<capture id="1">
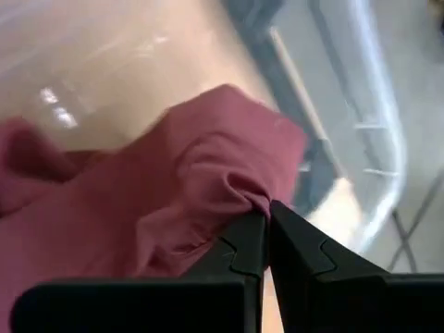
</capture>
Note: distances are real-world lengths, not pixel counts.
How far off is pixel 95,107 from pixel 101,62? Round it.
3 centimeters

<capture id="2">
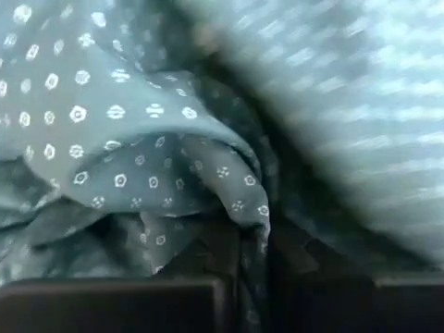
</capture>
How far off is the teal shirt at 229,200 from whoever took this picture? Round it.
8 centimeters

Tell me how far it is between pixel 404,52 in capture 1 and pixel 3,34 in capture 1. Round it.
236 centimeters

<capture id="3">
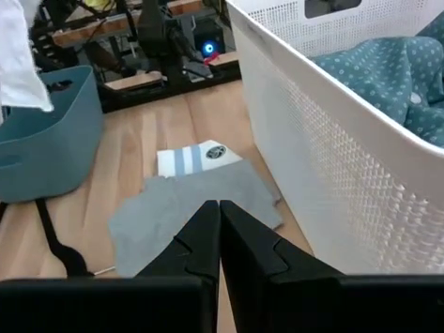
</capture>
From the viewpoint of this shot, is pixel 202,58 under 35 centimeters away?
no

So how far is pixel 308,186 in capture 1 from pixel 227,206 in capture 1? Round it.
28 centimeters

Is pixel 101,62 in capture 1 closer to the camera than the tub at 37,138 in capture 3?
yes

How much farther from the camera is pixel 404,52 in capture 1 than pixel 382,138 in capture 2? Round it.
189 centimeters

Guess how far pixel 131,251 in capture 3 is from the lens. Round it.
36 centimeters

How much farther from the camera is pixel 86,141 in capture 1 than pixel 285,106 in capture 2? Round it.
14 centimeters

